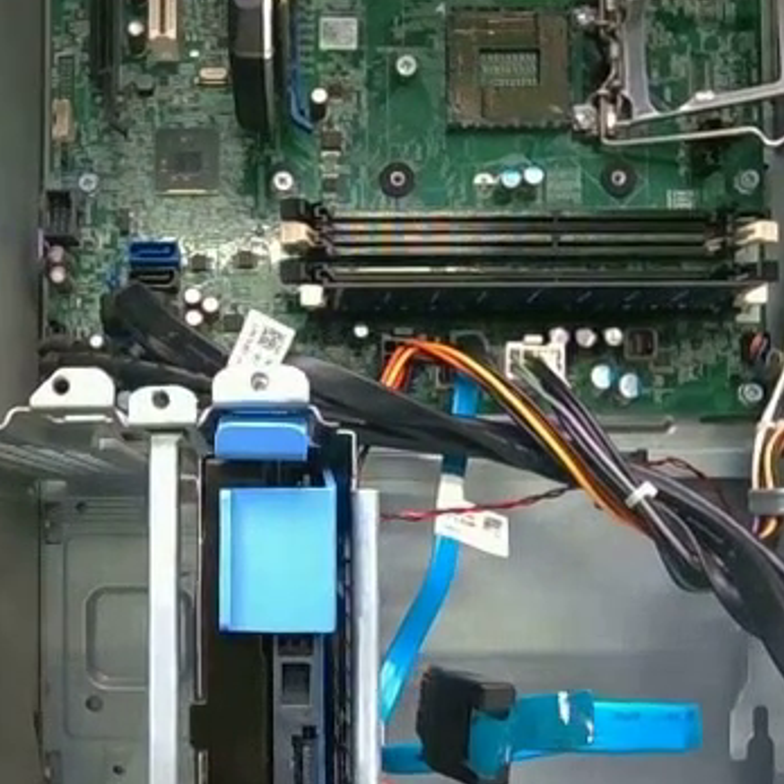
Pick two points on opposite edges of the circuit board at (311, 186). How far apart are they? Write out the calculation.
Real size ≈ 24.3 cm
Edges: (50, 183), (763, 193)
Size in pixels = √((763 - 50)² + (193 - 183)²) = 713 px
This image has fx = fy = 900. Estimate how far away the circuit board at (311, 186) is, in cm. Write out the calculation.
Depth = focal length × real size / size in pixels = 900 × 24.3 / 713 = 30.7 cm
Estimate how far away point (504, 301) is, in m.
0.29
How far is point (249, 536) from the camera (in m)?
0.16
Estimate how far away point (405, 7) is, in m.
0.31
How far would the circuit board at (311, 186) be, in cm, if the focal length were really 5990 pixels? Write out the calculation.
Depth = focal length × real size / size in pixels = 5990 × 24.3 / 713 = 204.1 cm
